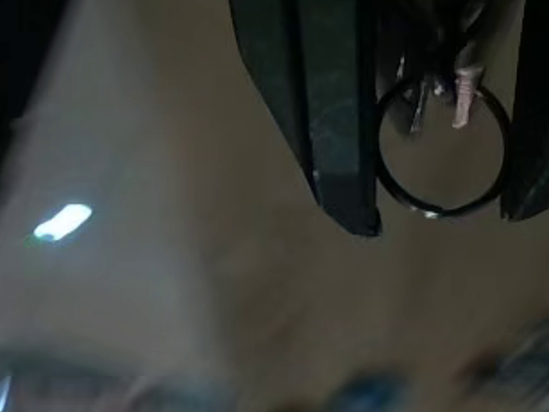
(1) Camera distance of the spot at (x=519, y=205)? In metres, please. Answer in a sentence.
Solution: The spot at (x=519, y=205) lies at roughly 0.092 m from the camera.
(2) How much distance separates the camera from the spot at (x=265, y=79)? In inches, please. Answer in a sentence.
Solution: In this image, the depth of the spot at (x=265, y=79) is roughly 3.1 in.
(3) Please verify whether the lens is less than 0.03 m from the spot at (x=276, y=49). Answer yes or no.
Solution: no
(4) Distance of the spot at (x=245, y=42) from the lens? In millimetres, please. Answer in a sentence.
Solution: In this image, the depth of the spot at (x=245, y=42) is roughly 76 mm.
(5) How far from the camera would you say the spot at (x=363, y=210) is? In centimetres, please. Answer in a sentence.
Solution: The spot at (x=363, y=210) lies at roughly 9.5 cm from the camera.
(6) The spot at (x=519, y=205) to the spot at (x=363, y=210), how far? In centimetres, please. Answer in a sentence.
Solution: The direct distance between the spot at (x=519, y=205) and the spot at (x=363, y=210) works out to 2.1 cm.
